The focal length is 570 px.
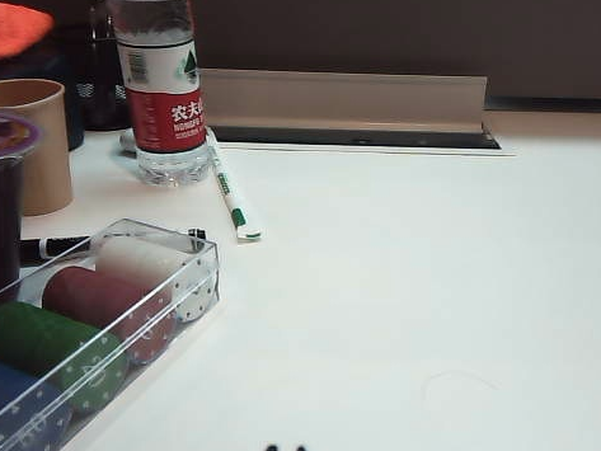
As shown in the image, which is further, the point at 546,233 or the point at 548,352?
the point at 546,233

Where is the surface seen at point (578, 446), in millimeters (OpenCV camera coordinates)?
(136, 108, 272)

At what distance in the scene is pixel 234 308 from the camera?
373mm

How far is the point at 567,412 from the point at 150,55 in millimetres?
389

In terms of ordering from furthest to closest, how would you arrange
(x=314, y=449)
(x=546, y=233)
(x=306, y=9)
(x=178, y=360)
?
(x=306, y=9)
(x=546, y=233)
(x=178, y=360)
(x=314, y=449)

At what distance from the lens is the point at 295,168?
1.885 feet

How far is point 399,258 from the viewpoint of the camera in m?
0.425

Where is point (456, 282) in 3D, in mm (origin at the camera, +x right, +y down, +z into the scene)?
(110, 40, 397)

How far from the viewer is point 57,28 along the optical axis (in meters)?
0.684

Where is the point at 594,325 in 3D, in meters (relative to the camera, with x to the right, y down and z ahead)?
(0.186, 0.064, 0.354)

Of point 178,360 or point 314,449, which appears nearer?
point 314,449

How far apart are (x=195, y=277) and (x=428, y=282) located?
16.0 centimetres

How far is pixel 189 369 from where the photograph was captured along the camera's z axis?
32.4 centimetres

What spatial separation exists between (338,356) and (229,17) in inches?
19.30

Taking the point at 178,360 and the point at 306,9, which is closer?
the point at 178,360

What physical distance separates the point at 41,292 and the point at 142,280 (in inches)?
2.25

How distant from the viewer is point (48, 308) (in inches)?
12.91

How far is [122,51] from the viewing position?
47.8 cm

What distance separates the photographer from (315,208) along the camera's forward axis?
0.497m

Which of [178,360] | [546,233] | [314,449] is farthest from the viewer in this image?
[546,233]

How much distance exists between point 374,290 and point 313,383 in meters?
0.098

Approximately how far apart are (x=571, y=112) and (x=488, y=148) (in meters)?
0.199

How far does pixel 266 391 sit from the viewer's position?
1.007ft
